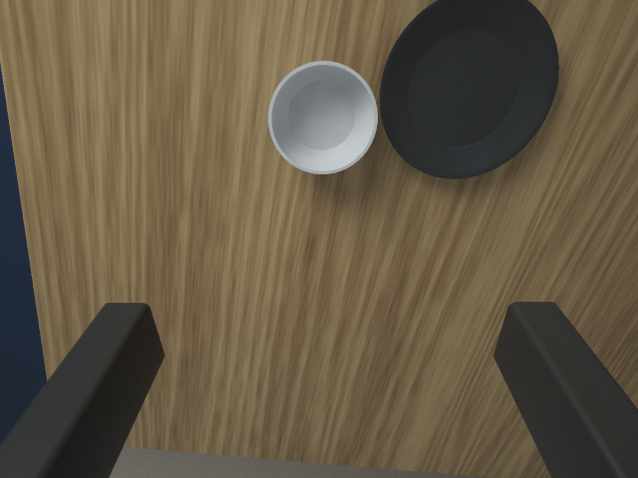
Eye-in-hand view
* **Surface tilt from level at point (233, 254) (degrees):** 0
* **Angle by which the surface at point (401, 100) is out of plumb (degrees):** 67
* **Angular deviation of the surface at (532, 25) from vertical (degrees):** 64
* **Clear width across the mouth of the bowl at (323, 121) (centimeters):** 9
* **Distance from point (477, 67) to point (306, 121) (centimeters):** 16
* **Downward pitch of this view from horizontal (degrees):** 64
